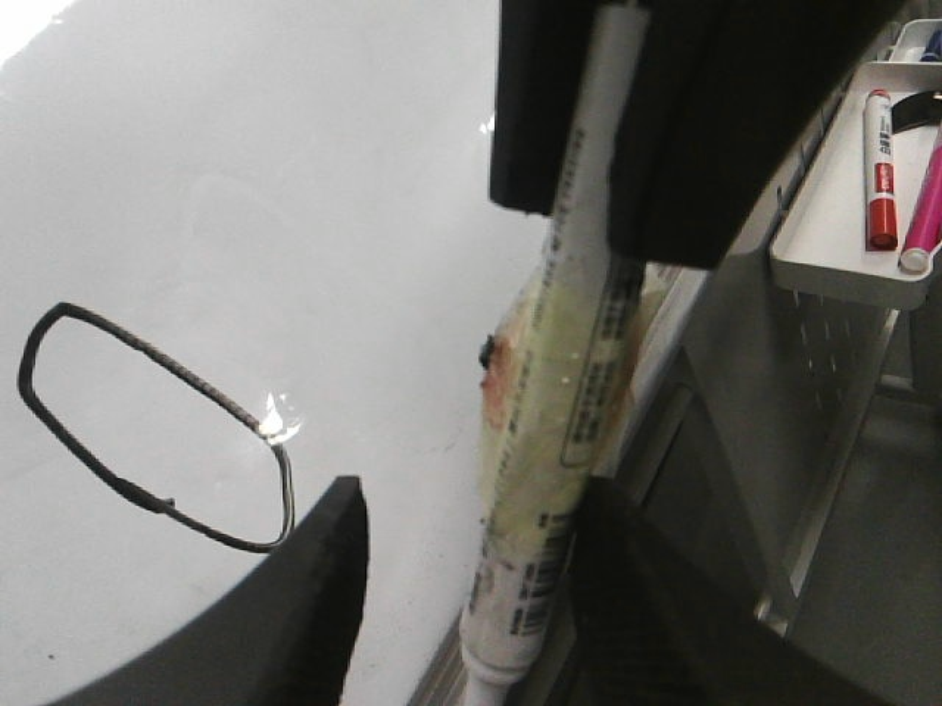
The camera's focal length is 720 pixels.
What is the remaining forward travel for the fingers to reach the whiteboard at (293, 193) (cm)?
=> 12.7 centimeters
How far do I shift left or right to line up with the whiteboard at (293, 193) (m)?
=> Left 0.053 meters
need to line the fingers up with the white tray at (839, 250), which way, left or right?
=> Right
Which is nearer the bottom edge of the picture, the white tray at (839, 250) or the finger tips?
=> The finger tips
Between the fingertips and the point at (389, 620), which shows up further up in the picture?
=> The fingertips
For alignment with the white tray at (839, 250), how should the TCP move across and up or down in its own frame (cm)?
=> Right 22.8 centimeters / down 4.2 centimeters
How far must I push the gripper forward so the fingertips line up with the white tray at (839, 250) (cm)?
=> 33.1 centimeters
